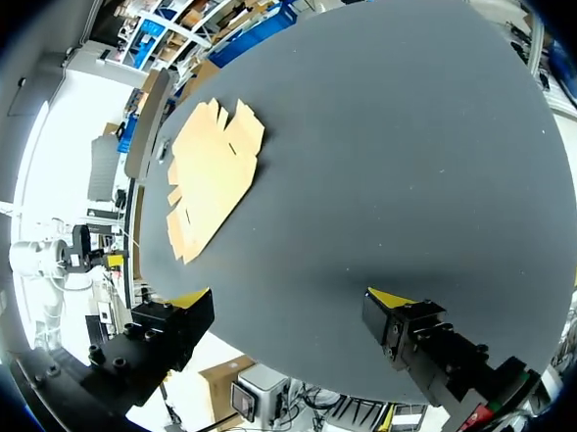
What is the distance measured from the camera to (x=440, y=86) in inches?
6.40

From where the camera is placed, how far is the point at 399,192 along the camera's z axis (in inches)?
7.51

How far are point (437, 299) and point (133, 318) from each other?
232mm

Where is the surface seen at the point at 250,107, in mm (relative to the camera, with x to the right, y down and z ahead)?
(-75, -213, 360)

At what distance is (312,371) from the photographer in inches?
8.37

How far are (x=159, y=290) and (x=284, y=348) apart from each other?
19.50 inches

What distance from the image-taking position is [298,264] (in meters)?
0.250

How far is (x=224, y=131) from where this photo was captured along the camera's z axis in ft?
1.296

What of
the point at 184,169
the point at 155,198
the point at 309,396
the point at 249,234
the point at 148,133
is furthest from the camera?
the point at 148,133

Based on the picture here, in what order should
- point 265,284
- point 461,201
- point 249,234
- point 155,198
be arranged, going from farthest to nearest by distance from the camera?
1. point 155,198
2. point 249,234
3. point 265,284
4. point 461,201

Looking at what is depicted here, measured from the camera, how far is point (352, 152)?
22.8cm

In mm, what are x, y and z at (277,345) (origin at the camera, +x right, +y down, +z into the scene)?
(-16, 182, 250)

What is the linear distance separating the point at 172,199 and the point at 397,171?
1.675 feet

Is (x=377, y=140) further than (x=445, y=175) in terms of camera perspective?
Yes

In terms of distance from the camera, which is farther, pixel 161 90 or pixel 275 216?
pixel 161 90

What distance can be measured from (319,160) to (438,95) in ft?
0.588

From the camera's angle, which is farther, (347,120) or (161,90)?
(161,90)

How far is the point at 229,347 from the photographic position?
134.6cm

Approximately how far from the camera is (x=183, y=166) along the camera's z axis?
49.4 cm

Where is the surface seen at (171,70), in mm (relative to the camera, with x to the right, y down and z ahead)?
(-2106, -2656, 2589)

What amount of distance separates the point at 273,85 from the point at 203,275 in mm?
390

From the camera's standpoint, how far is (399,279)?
0.178 meters

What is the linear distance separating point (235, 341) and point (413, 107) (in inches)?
17.05
